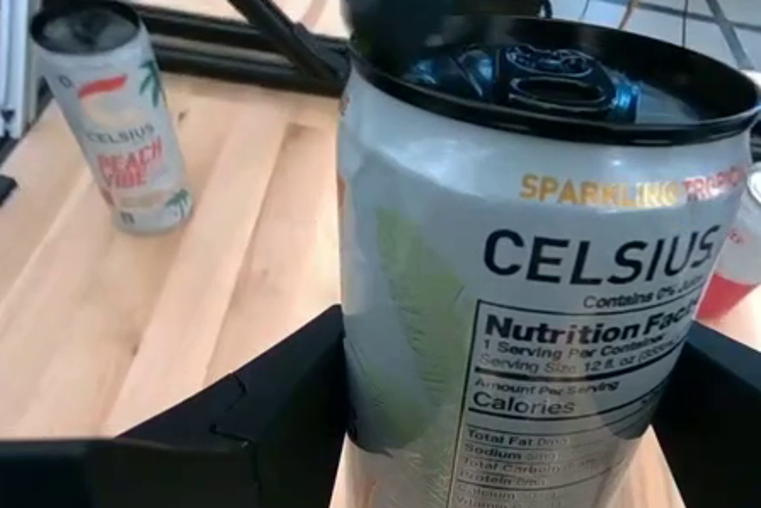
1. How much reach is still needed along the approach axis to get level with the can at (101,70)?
211 mm
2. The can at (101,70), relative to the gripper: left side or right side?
Left
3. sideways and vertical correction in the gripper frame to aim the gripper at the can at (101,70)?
Left 200 mm, then up 33 mm
